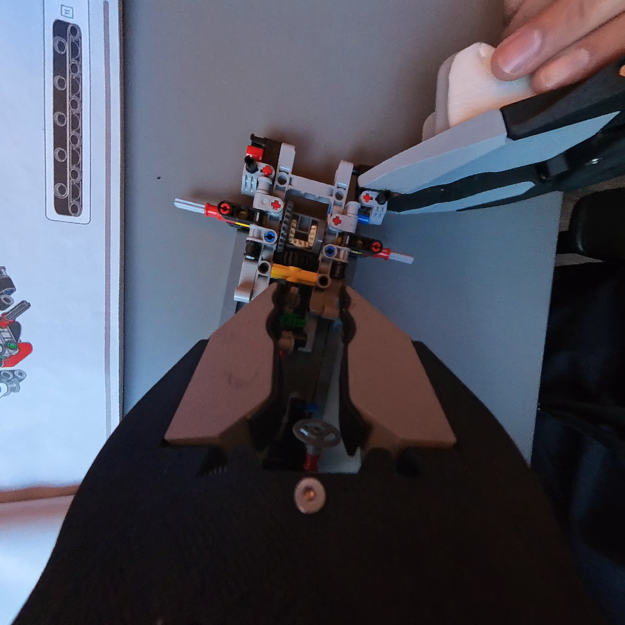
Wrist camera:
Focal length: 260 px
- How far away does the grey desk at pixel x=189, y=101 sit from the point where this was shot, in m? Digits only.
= 0.141
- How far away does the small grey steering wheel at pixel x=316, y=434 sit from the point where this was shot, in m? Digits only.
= 0.129
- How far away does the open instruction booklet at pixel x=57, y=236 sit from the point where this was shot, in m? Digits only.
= 0.128
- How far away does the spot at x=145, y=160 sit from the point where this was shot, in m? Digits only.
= 0.139
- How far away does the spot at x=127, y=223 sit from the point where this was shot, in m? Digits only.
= 0.139
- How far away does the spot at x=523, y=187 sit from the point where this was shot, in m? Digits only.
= 0.152
